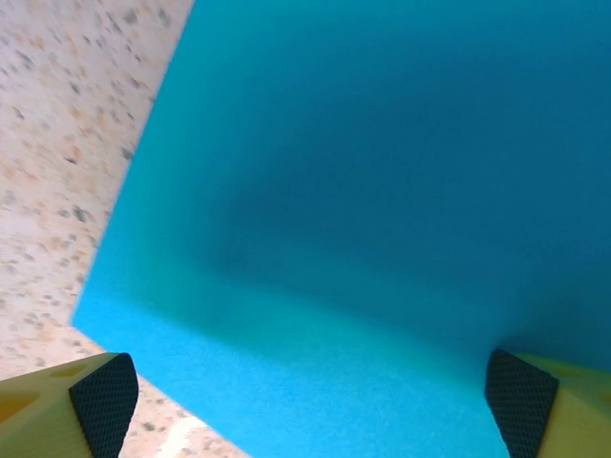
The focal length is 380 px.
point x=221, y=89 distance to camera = 94 millimeters
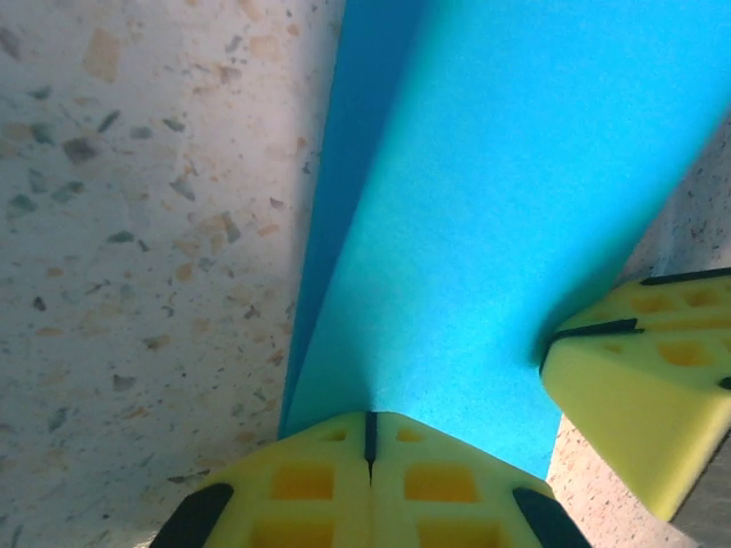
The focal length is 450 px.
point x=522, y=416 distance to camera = 125 millimeters
